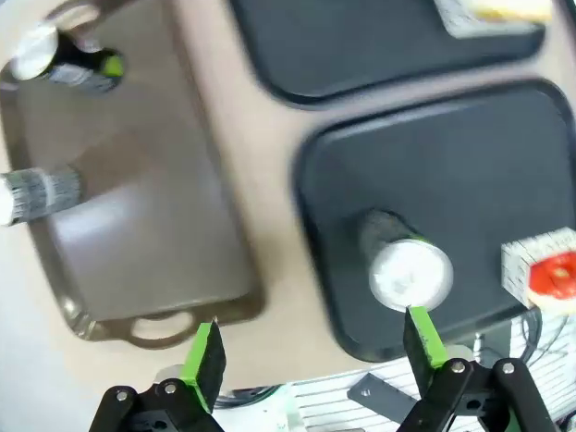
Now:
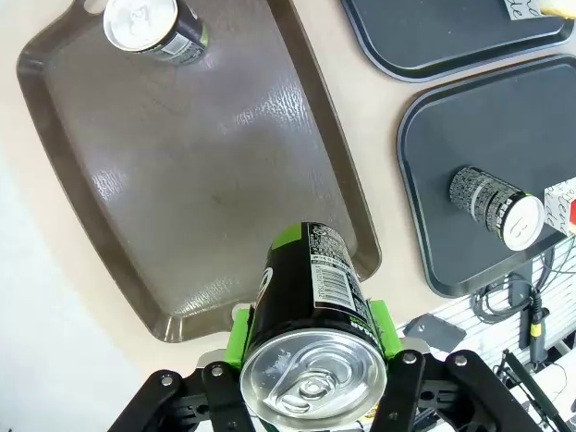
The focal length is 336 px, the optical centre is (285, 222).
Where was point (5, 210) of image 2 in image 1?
out of view
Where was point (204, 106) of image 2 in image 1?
[116, 130]
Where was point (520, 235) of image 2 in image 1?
[409, 290]
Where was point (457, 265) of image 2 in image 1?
[375, 325]
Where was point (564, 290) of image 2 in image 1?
[554, 372]
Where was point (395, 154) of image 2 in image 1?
[292, 190]
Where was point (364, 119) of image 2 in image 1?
[259, 150]
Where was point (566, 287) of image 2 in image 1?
[556, 368]
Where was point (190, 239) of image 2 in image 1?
[100, 250]
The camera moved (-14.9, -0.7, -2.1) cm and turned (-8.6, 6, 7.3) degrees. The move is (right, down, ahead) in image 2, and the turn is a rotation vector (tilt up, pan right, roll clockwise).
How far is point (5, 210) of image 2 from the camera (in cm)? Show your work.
Match in image 1: out of view, so can't triangulate
Depth by eye ≈ 32.9 cm
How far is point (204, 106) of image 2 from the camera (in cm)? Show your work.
Match in image 1: (116, 130)
Lens distortion: too large to triangulate
Depth by eye ≈ 30.5 cm
